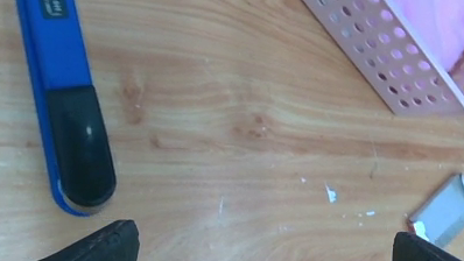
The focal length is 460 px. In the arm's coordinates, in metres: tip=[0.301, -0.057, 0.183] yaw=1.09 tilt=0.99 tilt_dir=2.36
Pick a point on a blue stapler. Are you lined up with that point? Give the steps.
Blue stapler: at (69, 115)
Where the gripper would land, going straight down: (158, 216)
Offset right in the image ~ -0.058 m
Offset up in the image ~ 0.053 m
Image right, in the arm's axes = (cos(yaw), sin(yaw)) = (cos(1.09), sin(1.09)) = (0.462, 0.887)
Image up, in the arm's axes = (-sin(yaw), cos(yaw)) = (-0.887, 0.462)
Move = offset right * image right + offset up * image up = -0.058 * (0.462, 0.887) + 0.053 * (-0.887, 0.462) = (-0.074, -0.027) m
Target = tip + move = (0.301, -0.057) + (-0.074, -0.027) = (0.227, -0.084) m
Distance to move = sqrt((-0.074)**2 + (-0.027)**2) = 0.079 m
Lined up (within 0.02 m)? 0.079 >= 0.02, so no
